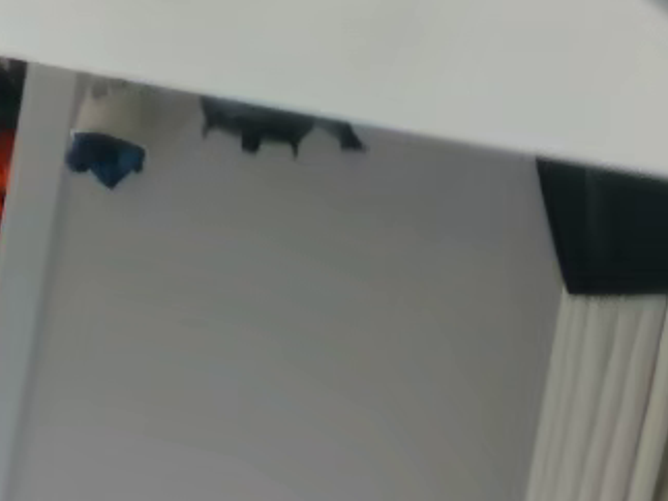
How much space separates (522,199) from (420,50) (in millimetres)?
1124

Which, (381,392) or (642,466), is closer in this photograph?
(642,466)

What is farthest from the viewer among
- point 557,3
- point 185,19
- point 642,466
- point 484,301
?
point 484,301

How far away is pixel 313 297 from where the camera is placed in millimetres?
1624

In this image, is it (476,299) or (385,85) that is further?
(476,299)

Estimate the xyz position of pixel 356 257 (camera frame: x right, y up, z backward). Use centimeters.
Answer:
(2.9, -0.9, -162.1)

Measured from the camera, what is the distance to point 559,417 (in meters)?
1.441

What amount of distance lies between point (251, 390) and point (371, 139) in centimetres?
35.6

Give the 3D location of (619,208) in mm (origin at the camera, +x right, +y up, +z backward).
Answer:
(265, 38, -1212)

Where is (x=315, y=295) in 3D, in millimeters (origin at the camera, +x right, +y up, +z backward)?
(-24, -57, -1624)

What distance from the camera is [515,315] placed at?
1599mm

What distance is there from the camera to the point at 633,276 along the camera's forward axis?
3.942 ft

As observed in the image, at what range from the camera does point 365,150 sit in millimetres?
1627

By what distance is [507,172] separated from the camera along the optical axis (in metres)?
1.606

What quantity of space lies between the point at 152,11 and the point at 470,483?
117.3cm

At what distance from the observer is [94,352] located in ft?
5.402

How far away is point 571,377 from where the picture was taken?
1433 millimetres

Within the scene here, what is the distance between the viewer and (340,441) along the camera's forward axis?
5.288ft

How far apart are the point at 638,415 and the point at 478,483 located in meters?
0.329

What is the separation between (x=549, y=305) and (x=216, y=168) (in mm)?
456

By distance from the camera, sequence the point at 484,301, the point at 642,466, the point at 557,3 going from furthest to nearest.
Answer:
the point at 484,301 > the point at 642,466 > the point at 557,3

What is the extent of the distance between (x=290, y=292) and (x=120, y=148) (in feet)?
0.933

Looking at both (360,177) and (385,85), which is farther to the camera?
(360,177)
